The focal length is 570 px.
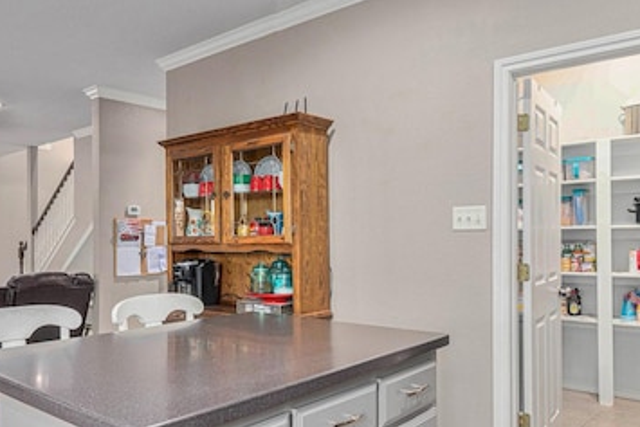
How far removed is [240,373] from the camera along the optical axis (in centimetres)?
142

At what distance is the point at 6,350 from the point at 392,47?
101 inches

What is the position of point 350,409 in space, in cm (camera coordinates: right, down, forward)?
(8, 52, 153)

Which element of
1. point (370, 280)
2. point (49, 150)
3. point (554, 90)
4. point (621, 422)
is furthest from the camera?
point (49, 150)

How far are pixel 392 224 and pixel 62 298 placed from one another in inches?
116

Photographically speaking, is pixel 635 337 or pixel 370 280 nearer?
pixel 370 280

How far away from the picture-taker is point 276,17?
3.78 meters

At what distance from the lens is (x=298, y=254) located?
3270mm

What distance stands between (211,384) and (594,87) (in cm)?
455

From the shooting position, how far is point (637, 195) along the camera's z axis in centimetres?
477

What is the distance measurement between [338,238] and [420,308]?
2.12 feet

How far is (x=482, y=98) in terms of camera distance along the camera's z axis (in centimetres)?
301

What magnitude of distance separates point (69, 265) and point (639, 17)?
5839 mm

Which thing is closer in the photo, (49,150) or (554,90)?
(554,90)

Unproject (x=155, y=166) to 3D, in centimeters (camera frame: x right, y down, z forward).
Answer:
(-168, -48, 562)

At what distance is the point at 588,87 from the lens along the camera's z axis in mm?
4965

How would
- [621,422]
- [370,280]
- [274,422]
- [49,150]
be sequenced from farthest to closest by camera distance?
[49,150]
[621,422]
[370,280]
[274,422]

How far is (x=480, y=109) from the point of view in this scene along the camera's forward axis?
3009 millimetres

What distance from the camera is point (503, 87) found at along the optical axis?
9.67 feet

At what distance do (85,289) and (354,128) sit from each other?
2.86m

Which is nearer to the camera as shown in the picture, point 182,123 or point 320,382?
point 320,382

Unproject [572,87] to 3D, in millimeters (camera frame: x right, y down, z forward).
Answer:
(1974, -1001, 5021)

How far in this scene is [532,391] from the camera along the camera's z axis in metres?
3.03
